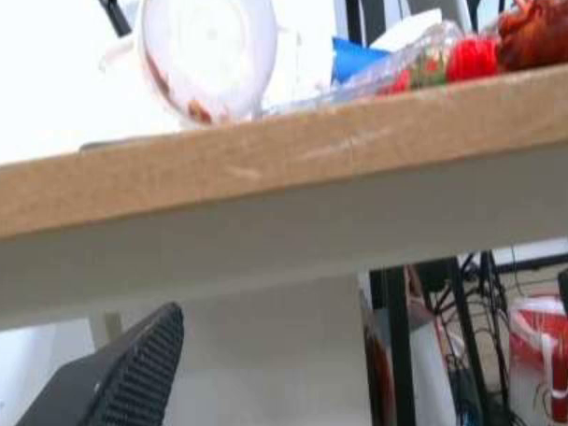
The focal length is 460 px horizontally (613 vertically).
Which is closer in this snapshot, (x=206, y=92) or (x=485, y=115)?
(x=485, y=115)

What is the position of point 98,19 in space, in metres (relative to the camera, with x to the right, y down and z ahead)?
(-0.319, -0.252, 0.852)

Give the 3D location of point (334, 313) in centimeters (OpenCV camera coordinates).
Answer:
(10.0, 14.4, 85.2)

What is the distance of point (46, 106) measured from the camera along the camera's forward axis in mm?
873

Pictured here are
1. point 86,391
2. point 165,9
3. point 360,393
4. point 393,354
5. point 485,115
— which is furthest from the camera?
point 393,354

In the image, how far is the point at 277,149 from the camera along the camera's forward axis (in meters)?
0.17

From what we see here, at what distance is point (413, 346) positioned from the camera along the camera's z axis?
107.3cm

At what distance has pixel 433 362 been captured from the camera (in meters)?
1.08

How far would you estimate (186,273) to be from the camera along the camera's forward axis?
27.2 centimetres

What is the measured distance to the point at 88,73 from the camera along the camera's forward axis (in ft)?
2.82

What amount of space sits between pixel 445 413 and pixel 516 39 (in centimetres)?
100.9

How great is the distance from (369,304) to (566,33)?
111.8 cm

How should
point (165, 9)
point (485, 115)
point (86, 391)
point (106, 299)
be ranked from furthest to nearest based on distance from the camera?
point (106, 299), point (165, 9), point (485, 115), point (86, 391)

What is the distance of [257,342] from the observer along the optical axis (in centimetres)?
86.8

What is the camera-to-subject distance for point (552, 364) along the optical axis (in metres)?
1.22

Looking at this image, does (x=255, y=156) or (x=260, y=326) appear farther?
(x=260, y=326)

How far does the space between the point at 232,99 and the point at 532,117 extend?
0.391 ft

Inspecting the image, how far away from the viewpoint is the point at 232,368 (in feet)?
2.87

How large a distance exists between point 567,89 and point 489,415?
962mm

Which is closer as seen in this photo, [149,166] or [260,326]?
[149,166]

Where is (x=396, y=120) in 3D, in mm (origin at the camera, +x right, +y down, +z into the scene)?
(42, -25, 166)

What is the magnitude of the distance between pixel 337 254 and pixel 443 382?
3.141 feet
